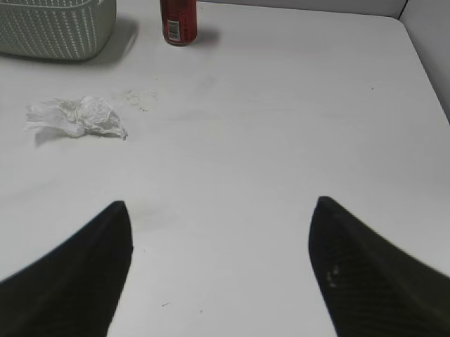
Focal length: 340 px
hand lateral shift for the can: 55 mm to the left.
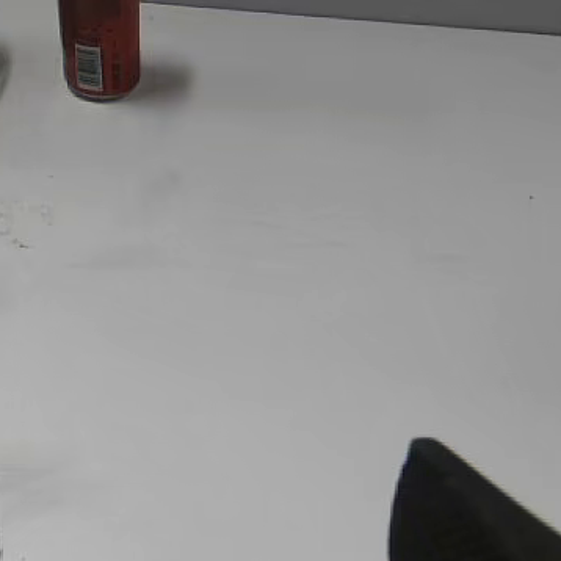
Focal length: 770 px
hand lateral shift for the can: 55 mm to the left.
